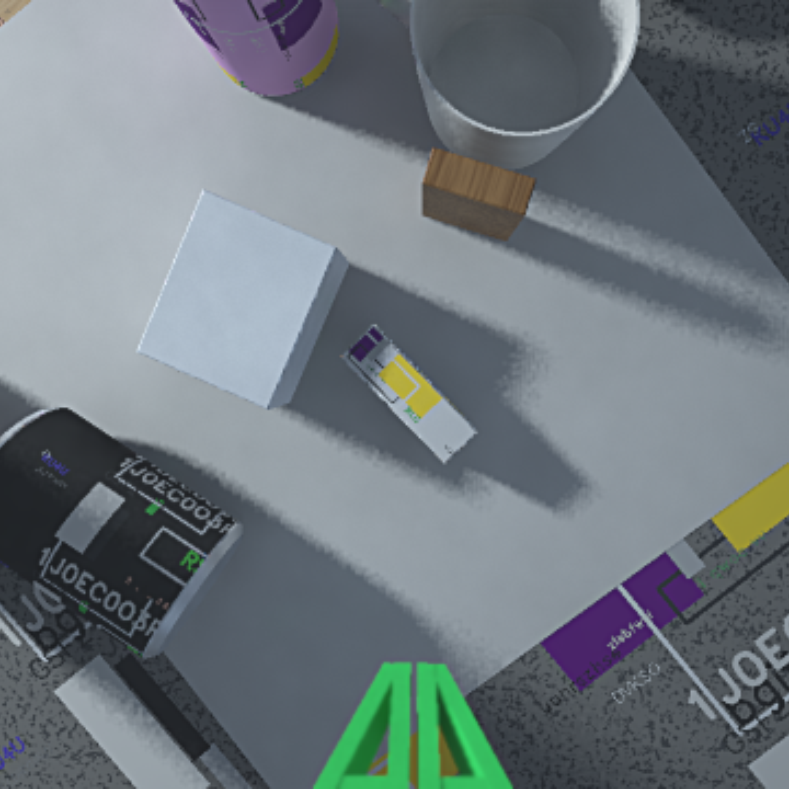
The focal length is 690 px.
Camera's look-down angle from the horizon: 86 degrees
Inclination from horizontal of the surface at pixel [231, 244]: 0 degrees
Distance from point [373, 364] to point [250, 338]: 6 cm
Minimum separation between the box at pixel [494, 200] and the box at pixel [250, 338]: 4 cm
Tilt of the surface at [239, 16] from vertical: 0 degrees
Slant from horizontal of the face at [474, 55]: 0 degrees
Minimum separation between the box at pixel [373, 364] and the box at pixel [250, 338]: 2 cm
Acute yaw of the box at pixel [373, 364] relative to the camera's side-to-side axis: 46 degrees
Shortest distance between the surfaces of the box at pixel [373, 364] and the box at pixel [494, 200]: 6 cm
